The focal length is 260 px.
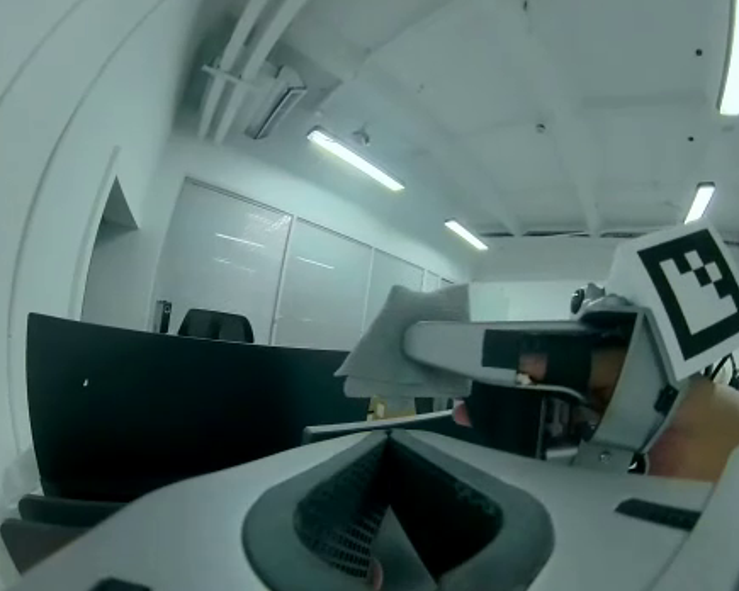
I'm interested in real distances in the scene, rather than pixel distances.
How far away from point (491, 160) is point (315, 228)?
244.4cm

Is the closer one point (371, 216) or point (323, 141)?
point (323, 141)

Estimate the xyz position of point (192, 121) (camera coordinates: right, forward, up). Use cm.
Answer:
(-174.3, 200.4, 171.6)

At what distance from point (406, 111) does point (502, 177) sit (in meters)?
1.756

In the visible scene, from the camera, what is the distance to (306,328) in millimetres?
2884

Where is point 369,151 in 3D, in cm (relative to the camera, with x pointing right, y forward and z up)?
(-1.6, 330.6, 198.1)

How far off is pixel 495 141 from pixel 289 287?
115.71 inches

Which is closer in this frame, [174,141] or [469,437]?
[469,437]

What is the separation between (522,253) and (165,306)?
215.04 inches

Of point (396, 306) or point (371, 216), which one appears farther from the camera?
point (371, 216)

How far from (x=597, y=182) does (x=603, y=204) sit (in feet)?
2.083

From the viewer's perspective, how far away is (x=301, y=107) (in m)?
2.616

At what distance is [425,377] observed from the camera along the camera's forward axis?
6.15 inches

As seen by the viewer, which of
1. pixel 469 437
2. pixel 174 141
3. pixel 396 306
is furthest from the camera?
pixel 174 141

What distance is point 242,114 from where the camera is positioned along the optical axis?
6.842ft

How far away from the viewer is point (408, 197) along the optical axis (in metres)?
3.987

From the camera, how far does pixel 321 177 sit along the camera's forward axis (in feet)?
9.857

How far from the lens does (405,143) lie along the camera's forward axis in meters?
3.029

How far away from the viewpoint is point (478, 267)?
5.121 metres

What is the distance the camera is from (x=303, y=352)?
1.500 ft

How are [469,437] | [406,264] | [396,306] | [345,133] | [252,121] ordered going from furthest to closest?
[406,264] → [345,133] → [252,121] → [469,437] → [396,306]

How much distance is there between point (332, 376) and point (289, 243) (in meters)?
2.498

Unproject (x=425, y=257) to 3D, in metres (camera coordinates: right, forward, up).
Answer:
(0.947, 4.277, 0.657)
